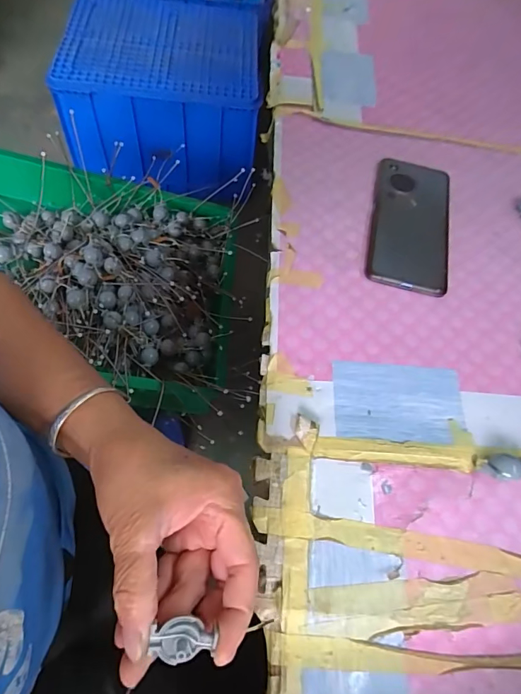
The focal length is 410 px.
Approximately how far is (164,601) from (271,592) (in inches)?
3.07

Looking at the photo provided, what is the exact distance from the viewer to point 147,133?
1.190 m

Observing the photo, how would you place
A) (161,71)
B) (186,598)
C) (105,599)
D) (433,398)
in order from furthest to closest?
(161,71), (105,599), (433,398), (186,598)

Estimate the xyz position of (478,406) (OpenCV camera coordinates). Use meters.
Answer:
(0.181, 0.049, 0.345)

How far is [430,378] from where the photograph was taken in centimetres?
35.3

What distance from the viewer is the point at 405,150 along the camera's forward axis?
473 mm

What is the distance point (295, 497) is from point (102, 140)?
3.998 ft

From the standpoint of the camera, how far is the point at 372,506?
0.299 m

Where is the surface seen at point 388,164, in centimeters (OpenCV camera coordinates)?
(13.9, -19.8, 45.4)

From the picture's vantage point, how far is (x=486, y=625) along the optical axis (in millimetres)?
270

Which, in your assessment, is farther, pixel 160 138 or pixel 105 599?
pixel 160 138

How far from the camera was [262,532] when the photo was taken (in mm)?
289

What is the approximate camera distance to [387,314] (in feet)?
1.234

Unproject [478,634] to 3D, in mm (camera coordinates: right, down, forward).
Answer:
(143, 189, 270)

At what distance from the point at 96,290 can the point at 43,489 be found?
35.3 cm

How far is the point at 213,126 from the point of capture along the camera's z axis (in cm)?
114.7

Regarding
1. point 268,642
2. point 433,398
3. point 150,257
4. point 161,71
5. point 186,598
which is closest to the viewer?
point 186,598

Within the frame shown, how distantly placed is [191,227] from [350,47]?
13.15 inches

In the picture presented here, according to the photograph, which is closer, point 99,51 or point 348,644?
point 348,644

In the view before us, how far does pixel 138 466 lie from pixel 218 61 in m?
1.298

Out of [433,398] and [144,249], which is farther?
[144,249]

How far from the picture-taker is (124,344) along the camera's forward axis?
0.568m

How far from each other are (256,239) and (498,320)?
1.313ft
